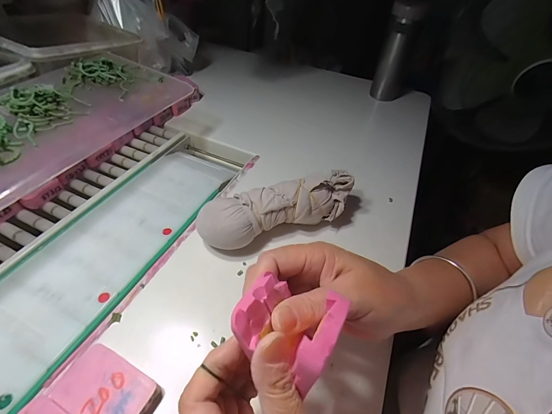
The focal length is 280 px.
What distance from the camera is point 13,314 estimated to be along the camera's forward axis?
0.265 m

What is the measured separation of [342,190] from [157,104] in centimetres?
27.3

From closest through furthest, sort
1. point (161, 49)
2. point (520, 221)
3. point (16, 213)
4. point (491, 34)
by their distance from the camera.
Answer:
point (520, 221), point (16, 213), point (161, 49), point (491, 34)

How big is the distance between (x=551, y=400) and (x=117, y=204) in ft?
1.400

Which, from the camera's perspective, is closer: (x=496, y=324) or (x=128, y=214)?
(x=496, y=324)

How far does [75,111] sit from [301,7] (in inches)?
20.39

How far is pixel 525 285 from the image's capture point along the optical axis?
20.3 cm

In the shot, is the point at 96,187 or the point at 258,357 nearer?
the point at 258,357

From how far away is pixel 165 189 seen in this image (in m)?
0.390

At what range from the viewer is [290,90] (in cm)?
86.3

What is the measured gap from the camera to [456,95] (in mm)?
786

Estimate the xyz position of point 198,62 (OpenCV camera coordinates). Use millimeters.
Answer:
(-200, -373, 732)

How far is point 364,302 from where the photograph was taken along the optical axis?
0.598 feet

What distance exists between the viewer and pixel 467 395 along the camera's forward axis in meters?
0.195

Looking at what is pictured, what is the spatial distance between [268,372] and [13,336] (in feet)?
0.850

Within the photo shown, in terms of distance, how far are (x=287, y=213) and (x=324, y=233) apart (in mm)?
66

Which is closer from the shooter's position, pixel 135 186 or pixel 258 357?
pixel 258 357

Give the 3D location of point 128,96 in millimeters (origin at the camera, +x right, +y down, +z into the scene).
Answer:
(-195, -146, 375)

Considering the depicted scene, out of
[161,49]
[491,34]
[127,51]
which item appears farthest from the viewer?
[491,34]

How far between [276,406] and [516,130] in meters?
1.019

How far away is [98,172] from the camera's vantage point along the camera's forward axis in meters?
0.421

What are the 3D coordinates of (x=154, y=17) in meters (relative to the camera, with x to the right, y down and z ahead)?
(-0.231, -0.359, 0.537)

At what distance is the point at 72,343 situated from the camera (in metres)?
0.254
